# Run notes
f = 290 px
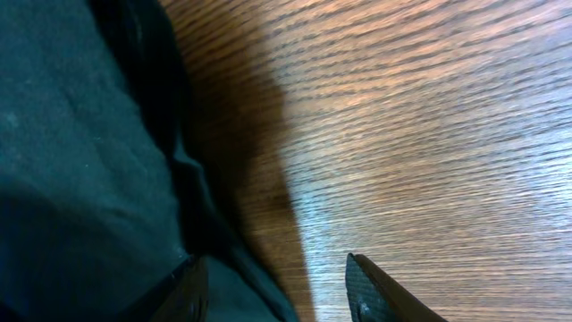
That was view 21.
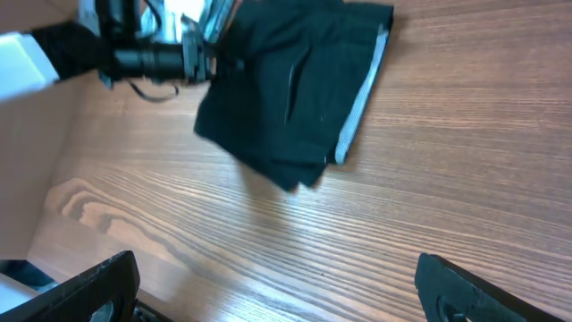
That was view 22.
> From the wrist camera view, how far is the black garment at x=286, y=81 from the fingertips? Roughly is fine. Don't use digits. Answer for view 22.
thirty-nine centimetres
